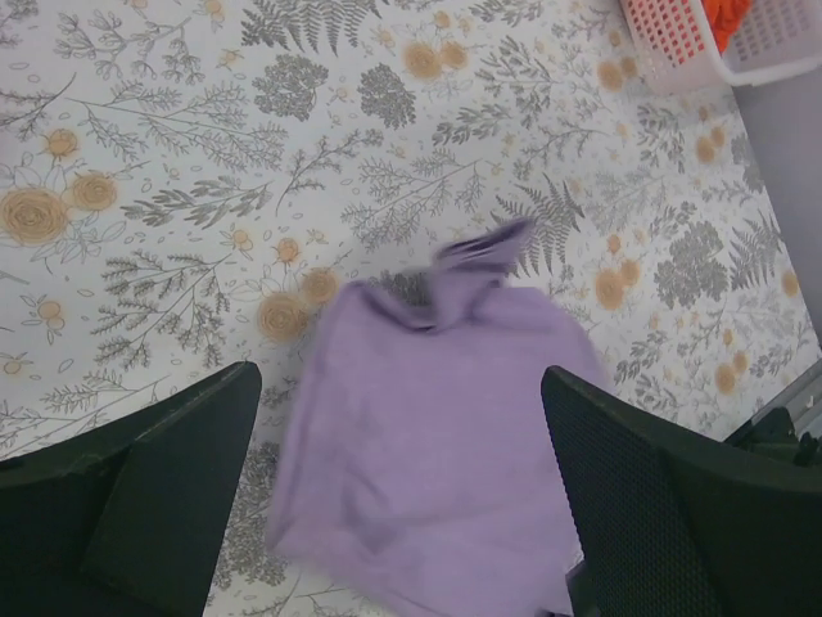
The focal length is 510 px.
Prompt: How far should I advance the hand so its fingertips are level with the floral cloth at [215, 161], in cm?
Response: Around 26.2 cm to go.

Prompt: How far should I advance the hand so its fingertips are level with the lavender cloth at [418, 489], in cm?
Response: Around 6.4 cm to go.

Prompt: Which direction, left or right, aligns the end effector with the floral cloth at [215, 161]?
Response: Looks like left.

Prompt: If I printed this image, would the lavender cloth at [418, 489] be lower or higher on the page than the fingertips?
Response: In the image, the lavender cloth at [418, 489] appears lower than the fingertips.

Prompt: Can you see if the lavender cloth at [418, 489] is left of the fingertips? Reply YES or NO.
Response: NO

